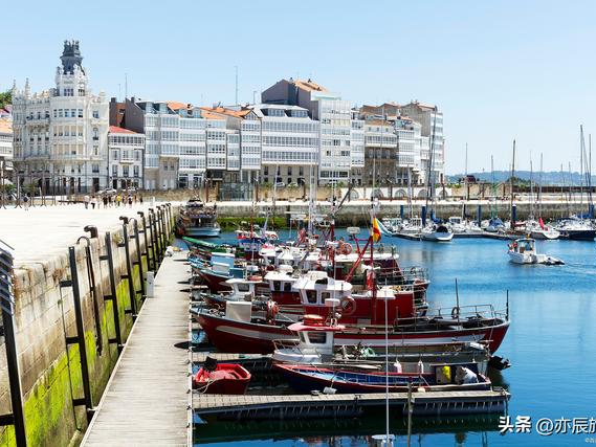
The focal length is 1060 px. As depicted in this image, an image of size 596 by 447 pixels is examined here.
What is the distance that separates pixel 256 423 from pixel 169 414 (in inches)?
243

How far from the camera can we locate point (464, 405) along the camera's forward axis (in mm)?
32081

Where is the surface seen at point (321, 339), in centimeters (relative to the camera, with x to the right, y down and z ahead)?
(76, 382, 3469)

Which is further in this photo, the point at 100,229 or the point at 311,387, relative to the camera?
the point at 100,229

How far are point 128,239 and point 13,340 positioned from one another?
27953mm

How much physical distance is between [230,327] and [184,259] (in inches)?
1060

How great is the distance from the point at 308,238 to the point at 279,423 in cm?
3225

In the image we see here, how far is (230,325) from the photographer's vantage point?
127ft

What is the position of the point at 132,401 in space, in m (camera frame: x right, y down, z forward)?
(-4.03, 4.34, 25.74)

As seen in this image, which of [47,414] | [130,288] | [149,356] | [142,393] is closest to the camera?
[47,414]

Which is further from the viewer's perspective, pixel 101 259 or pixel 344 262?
pixel 344 262

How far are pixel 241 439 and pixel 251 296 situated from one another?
1327 centimetres

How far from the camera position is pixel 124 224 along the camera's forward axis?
43.9 metres

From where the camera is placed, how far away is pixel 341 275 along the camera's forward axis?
47745 millimetres

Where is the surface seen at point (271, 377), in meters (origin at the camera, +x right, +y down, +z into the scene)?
(-0.87, 5.10, 35.00)

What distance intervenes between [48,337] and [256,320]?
16.8 meters

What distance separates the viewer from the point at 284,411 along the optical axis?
101ft

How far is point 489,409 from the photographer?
106ft

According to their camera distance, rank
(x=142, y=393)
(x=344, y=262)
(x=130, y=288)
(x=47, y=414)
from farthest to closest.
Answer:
(x=344, y=262) → (x=130, y=288) → (x=142, y=393) → (x=47, y=414)

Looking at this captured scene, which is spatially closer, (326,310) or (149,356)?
(149,356)

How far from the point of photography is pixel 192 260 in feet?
196

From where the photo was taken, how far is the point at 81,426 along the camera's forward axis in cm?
2612

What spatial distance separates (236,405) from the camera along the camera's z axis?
98.8ft
